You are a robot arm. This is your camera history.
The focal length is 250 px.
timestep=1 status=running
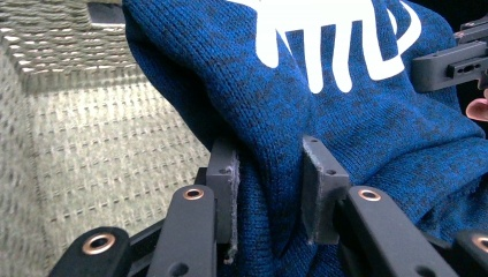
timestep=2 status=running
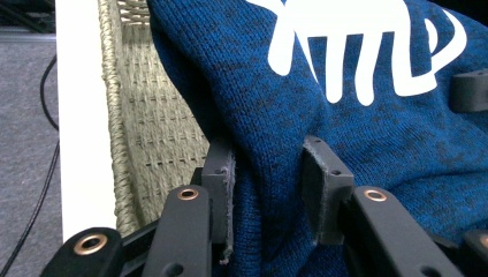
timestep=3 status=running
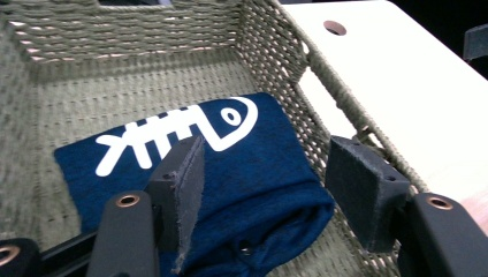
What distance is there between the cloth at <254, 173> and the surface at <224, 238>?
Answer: 5.9 cm.
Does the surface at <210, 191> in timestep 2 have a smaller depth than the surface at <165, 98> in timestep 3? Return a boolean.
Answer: True
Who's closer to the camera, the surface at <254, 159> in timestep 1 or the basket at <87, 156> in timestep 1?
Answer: The surface at <254, 159> in timestep 1.
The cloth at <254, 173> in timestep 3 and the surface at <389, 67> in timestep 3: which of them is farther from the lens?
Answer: The surface at <389, 67> in timestep 3.
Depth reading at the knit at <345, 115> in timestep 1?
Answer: 13.2 cm.
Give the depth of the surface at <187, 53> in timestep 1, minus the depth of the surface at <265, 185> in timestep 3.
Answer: -13.1 cm.
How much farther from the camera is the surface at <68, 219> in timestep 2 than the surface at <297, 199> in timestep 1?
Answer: 10.9 cm.
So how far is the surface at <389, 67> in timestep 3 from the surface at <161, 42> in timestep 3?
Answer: 39.0 cm.
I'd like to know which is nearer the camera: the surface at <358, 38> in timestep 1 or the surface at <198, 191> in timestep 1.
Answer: The surface at <198, 191> in timestep 1.
